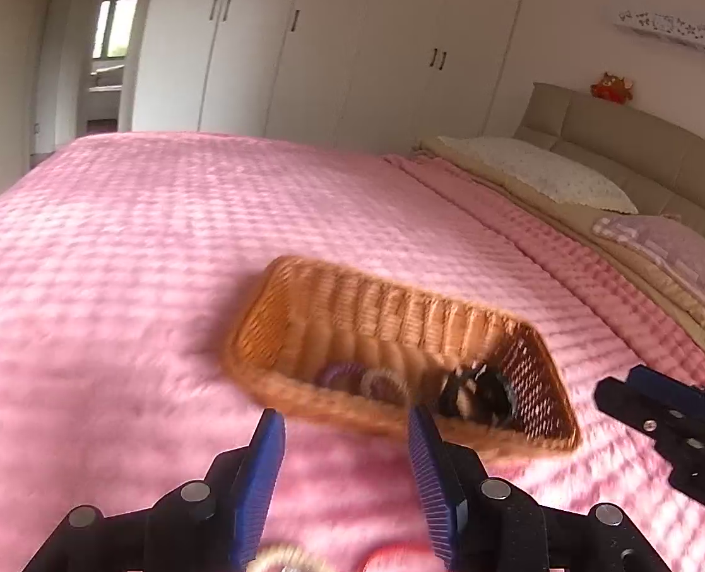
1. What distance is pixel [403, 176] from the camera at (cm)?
119.9 centimetres or so.
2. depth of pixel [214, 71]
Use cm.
The depth is 163.3 centimetres.
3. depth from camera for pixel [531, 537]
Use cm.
I'd say 5.7 centimetres.
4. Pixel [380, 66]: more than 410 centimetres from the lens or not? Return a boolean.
false
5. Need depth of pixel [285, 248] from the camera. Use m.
Maybe 0.532 metres.
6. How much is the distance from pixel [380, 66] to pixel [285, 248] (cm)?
roughly 182.0 centimetres
